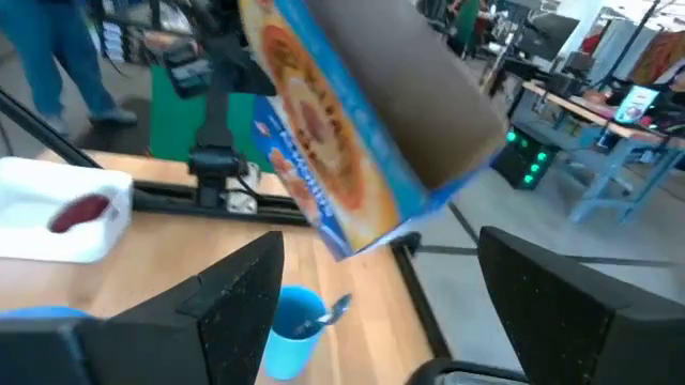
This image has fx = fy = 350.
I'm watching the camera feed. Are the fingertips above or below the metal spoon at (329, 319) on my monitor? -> above
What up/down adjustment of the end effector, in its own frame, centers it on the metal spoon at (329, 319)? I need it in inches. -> down by 9
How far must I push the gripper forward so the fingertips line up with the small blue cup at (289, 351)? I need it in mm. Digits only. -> 200
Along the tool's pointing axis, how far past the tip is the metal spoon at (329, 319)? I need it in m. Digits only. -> 0.22
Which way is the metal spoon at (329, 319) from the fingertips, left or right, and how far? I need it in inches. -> left by 1
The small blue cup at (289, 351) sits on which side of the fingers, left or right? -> left
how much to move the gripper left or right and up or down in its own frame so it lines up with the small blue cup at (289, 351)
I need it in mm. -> left by 68, down by 245
